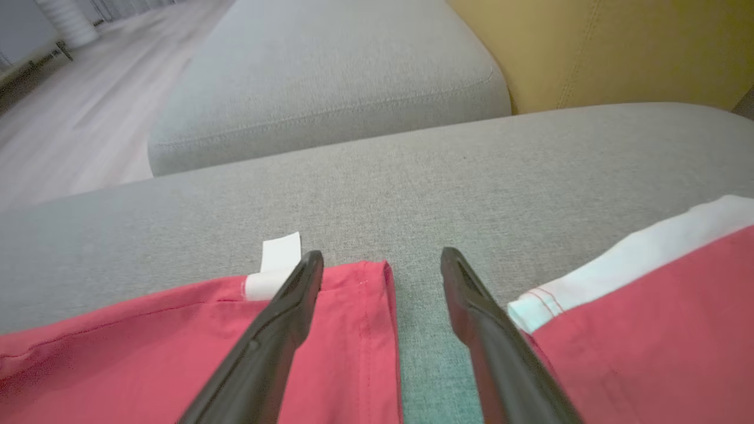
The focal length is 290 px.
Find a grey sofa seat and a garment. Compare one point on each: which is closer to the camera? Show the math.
Grey sofa seat: at (315, 72), depth: about 40.5 cm
Garment: at (116, 365), depth: about 14.8 cm
Comparison: 14.8 < 40.5
Closer to the camera: garment
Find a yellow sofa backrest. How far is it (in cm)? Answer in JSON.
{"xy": [585, 52], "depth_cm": 32.0}
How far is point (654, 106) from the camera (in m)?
0.275
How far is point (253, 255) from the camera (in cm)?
18.8
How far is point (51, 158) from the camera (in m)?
1.128
